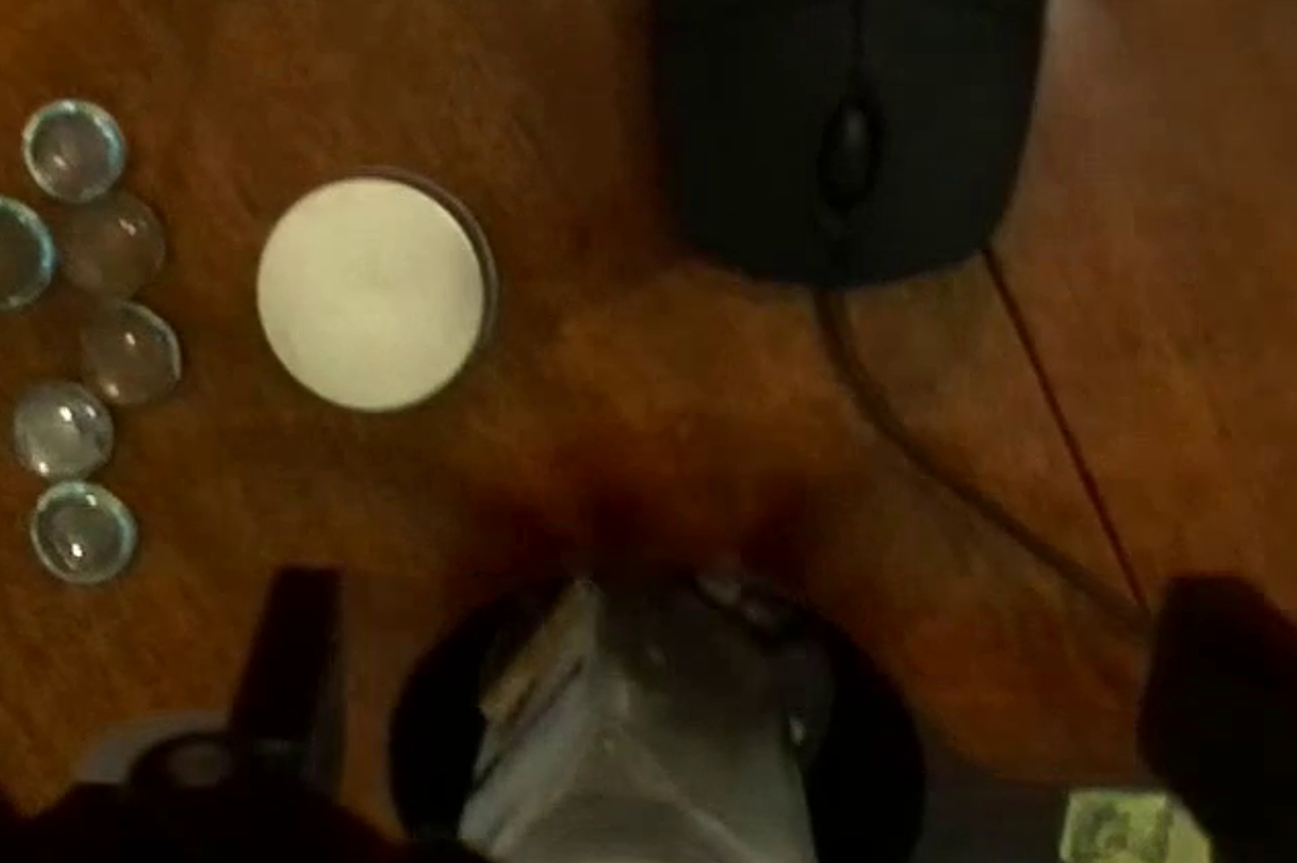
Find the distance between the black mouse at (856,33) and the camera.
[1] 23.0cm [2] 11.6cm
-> 1
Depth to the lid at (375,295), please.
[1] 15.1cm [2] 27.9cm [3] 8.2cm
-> 2
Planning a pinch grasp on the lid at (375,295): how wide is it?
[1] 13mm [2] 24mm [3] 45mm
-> 3
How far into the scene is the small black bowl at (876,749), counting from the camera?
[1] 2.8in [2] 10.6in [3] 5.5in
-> 2
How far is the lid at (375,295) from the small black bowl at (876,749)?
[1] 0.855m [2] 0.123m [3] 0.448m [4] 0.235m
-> 2
